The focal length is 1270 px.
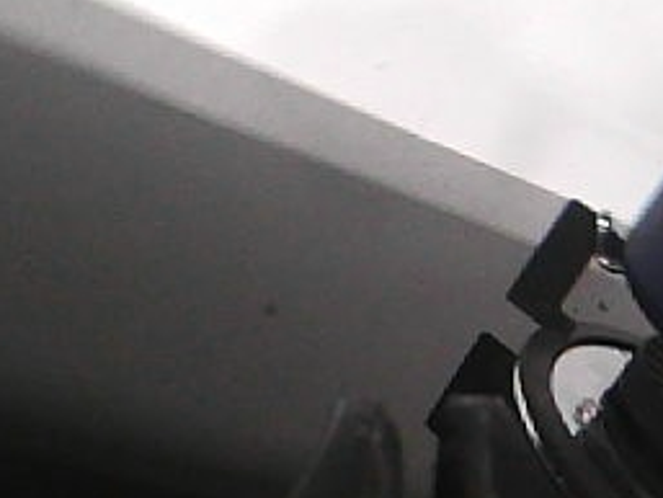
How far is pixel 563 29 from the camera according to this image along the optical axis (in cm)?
63.4

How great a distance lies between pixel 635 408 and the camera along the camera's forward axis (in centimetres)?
42.9

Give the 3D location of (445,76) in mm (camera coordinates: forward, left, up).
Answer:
(637, -57, 87)

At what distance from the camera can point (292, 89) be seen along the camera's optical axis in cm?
61.2

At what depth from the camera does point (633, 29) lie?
0.64 metres

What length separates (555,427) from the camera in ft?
1.41

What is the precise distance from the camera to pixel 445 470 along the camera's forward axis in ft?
0.33

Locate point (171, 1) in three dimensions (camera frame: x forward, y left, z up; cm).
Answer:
(59.3, 7.5, 11.6)

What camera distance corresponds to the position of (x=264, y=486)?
0.35 m

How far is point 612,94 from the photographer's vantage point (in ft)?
2.17

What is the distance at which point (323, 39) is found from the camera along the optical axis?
61.6 cm
